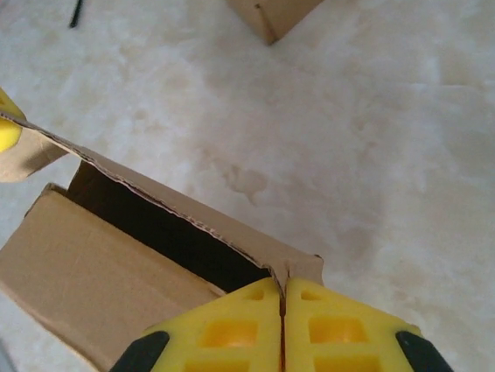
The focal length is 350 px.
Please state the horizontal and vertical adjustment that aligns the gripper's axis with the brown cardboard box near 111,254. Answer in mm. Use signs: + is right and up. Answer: -71, -23
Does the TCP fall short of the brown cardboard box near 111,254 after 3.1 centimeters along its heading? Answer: yes
